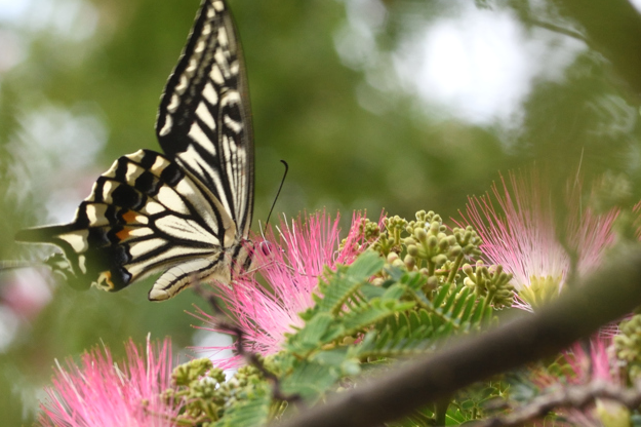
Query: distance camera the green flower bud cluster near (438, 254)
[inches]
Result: 8.4
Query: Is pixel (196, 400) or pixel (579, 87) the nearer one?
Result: pixel (579, 87)
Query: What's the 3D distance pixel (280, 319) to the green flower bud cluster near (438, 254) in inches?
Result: 1.3
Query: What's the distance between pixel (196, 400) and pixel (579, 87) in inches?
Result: 4.5
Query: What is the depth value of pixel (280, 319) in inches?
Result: 8.8
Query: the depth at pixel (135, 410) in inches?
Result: 8.0
